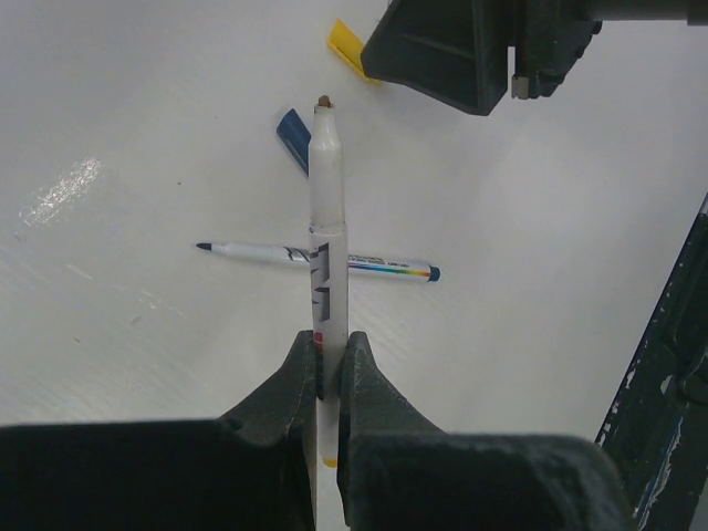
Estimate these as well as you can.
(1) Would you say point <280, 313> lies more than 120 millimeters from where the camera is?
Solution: yes
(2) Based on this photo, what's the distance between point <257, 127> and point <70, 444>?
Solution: I'd say 21.3 centimeters.
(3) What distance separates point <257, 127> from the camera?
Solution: It's about 22.5 centimeters away.
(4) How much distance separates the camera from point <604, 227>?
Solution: Point <604, 227> sits about 32.7 centimeters away.
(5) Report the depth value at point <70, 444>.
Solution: 3.3 centimeters or so.
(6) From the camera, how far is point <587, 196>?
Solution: About 32.2 centimeters.
